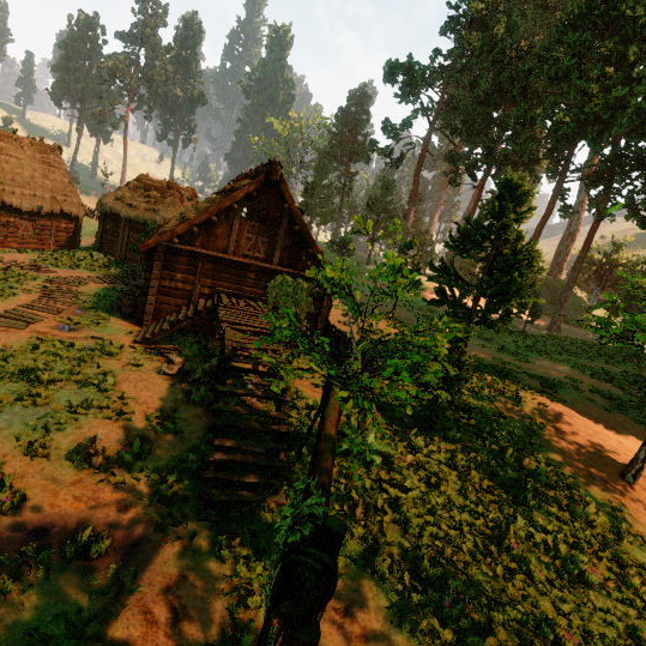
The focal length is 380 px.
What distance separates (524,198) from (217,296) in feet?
42.4

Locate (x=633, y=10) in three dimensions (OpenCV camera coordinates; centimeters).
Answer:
(2256, -2290, 2834)

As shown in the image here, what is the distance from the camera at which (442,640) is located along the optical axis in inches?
240

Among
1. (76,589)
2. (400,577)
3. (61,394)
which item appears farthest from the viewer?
(61,394)

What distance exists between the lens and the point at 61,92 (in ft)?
214

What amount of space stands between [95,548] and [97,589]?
0.54 metres

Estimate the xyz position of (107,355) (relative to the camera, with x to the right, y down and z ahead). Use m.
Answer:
(-6.96, 1.02, 12.00)

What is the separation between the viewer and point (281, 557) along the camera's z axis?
281 centimetres

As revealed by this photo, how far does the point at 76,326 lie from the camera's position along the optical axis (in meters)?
14.0

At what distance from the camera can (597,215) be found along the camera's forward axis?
109 feet

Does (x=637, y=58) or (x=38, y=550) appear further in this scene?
(x=637, y=58)

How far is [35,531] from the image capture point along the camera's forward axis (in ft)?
20.0

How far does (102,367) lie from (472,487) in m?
10.9

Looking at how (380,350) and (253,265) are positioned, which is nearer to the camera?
(253,265)

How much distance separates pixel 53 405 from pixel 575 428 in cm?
1708

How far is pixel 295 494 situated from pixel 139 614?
3868mm

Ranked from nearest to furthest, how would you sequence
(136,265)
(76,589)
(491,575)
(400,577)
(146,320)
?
1. (76,589)
2. (400,577)
3. (491,575)
4. (146,320)
5. (136,265)

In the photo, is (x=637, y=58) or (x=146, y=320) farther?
(x=637, y=58)

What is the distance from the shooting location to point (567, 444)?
539 inches

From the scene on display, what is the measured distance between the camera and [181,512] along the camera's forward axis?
719cm

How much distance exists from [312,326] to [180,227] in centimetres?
751

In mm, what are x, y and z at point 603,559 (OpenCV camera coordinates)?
(6219, 5238, 9177)

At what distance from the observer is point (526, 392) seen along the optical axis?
17.2 m
